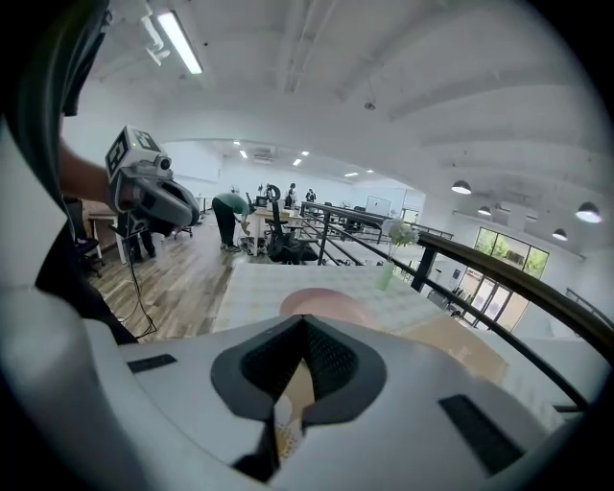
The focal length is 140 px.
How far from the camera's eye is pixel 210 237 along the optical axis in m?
3.024

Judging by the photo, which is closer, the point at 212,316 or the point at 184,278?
the point at 212,316

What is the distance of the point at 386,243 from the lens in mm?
4083

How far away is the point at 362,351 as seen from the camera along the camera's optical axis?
0.194 feet

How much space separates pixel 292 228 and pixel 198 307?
4.757 feet

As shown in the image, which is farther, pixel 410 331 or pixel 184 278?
pixel 184 278

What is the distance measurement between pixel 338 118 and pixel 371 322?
366.6 cm

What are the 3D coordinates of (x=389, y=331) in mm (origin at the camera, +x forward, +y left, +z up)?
(348, -239, -249)

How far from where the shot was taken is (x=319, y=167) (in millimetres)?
4767

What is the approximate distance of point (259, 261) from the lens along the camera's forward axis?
233.4 centimetres

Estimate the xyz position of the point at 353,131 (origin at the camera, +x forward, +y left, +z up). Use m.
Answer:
(2.688, -1.072, 2.541)

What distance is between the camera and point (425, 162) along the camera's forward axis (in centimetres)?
306.3

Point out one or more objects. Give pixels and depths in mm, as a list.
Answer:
- plate (321, 302): 420 mm

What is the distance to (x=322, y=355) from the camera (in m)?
0.080

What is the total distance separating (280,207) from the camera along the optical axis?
2514mm

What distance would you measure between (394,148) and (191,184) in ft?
19.025

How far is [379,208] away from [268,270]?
17.009 ft

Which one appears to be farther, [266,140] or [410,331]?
[266,140]
